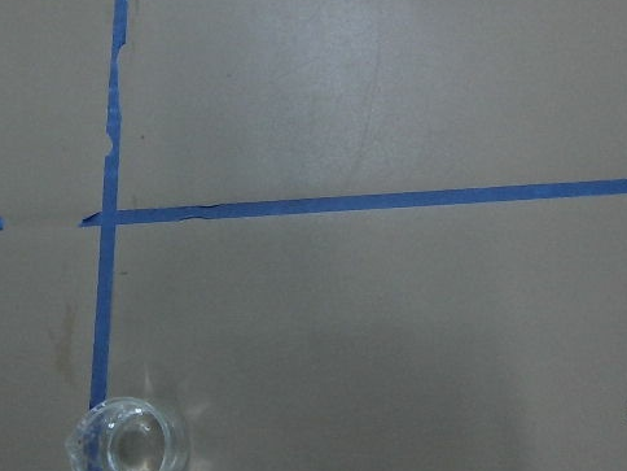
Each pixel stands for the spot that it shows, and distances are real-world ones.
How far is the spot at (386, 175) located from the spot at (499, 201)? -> 7.3 cm
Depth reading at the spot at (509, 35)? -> 42.4 cm
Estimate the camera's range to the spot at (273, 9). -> 43.4 cm
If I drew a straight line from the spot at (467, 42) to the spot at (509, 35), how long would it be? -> 3.0 cm
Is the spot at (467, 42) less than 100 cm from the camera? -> yes
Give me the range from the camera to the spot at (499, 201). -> 38.9 cm
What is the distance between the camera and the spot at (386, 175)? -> 39.5 cm
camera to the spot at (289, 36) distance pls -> 42.6 cm
